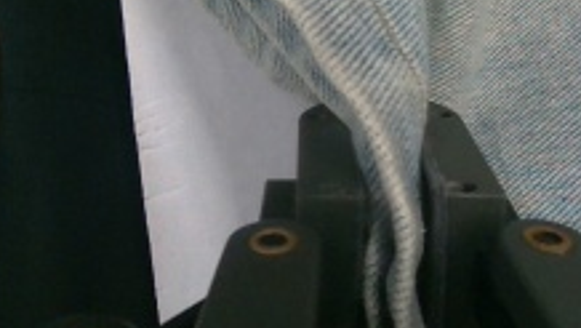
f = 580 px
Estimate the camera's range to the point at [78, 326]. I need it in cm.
~6 centimeters
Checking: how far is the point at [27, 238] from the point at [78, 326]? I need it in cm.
~15 centimeters
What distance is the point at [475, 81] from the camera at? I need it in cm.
~15 centimeters
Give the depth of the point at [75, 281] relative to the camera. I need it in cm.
~20 centimeters
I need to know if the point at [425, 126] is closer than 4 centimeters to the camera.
no
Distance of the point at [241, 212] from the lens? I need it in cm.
~13 centimeters
